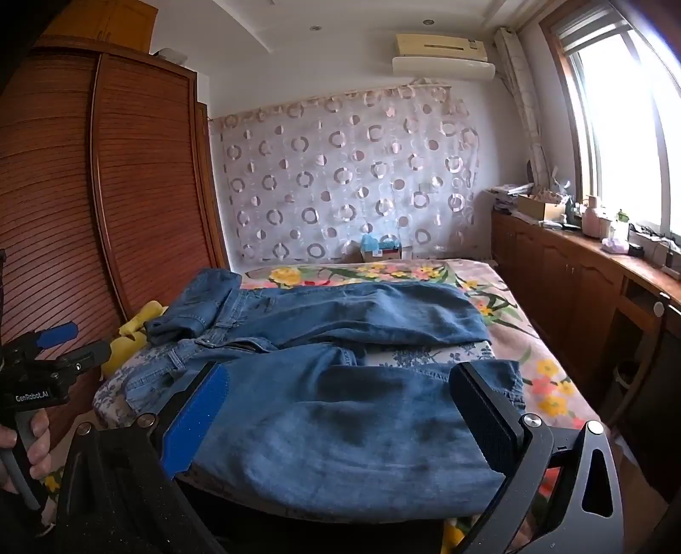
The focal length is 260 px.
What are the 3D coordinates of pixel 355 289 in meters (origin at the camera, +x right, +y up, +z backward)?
(0.034, 0.000, -0.550)

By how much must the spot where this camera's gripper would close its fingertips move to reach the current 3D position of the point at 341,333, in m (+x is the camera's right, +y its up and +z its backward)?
(0.001, -0.025, -0.250)

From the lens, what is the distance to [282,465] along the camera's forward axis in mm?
199

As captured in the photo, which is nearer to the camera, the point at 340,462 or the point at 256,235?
the point at 340,462

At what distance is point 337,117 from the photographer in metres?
1.848

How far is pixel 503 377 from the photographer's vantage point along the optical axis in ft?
0.872

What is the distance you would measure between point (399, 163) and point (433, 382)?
6.616ft

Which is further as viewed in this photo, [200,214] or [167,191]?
[200,214]

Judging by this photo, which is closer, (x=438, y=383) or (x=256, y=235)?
(x=438, y=383)

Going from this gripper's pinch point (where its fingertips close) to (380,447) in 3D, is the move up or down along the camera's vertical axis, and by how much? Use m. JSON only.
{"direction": "down", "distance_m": 0.111}

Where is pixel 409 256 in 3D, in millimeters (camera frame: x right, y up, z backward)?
(586, 278, -2158)

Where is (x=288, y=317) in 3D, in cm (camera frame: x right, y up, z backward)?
(-9.1, -4.8, -46.9)

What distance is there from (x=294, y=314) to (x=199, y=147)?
54.04 inches

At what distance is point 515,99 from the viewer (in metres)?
1.407

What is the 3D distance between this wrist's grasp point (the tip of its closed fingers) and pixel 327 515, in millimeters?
139

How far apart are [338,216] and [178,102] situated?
150.8cm

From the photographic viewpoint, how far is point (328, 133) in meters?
1.907

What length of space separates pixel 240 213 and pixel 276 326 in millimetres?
2108

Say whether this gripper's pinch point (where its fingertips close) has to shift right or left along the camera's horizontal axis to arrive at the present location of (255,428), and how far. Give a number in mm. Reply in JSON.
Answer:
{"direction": "left", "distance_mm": 90}

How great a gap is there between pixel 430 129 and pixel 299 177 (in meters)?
1.163

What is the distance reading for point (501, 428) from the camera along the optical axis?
0.063 metres

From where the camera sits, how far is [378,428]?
23.9cm

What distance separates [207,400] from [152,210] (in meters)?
1.209

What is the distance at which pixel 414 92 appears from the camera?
1.664 m

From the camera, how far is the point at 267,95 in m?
1.848

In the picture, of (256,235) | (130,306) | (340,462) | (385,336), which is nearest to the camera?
(340,462)

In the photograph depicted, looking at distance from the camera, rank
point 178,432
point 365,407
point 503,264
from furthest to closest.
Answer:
point 503,264
point 365,407
point 178,432
